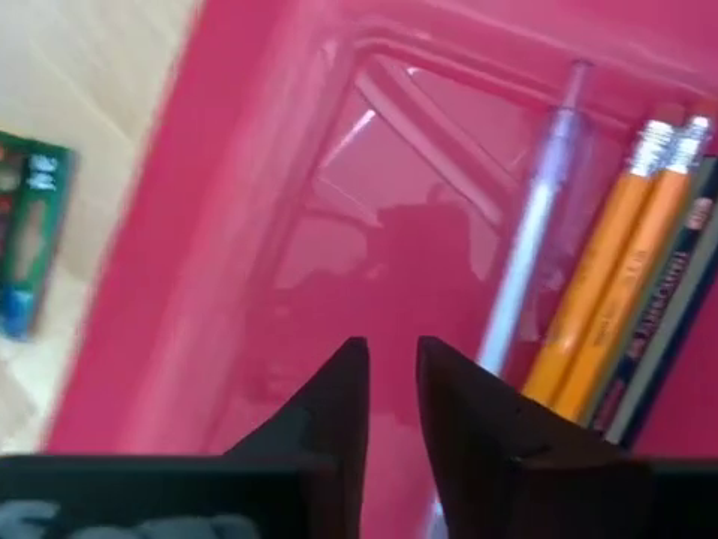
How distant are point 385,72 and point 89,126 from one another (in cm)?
10.4

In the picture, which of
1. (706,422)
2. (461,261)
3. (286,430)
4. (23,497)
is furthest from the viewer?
(461,261)

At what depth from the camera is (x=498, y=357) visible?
0.128m

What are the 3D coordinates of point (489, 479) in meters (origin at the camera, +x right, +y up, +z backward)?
(0.018, -0.028, -0.066)

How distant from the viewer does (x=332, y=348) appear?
5.64 inches

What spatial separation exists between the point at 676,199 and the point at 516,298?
0.141ft

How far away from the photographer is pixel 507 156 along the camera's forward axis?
0.430 ft

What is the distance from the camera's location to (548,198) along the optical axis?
12.7 centimetres

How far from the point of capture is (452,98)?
13.5 centimetres

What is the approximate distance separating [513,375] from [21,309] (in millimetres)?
164

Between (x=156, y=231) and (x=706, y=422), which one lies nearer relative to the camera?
(x=706, y=422)

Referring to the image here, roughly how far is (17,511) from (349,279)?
4.35 inches

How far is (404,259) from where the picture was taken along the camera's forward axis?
0.453 feet

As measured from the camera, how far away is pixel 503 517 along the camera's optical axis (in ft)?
0.203

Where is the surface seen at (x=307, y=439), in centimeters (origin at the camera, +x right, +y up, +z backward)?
(-0.7, -2.2, -6.2)

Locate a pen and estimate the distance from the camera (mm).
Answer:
(537,225), 128 mm

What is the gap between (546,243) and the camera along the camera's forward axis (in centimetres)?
12.8

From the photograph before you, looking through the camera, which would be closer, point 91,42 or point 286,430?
point 286,430
